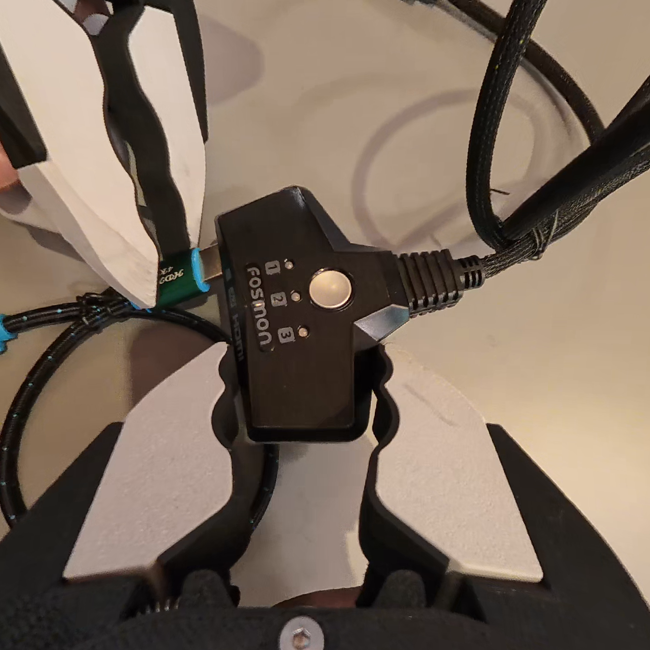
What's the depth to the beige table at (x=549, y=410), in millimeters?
192mm
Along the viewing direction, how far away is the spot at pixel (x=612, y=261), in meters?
0.217m
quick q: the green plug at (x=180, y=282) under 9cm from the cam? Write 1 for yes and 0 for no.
0
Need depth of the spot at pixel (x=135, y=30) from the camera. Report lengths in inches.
5.2in
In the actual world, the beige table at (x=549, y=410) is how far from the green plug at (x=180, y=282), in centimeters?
18.1cm
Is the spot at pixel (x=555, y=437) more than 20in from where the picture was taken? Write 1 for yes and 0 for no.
0
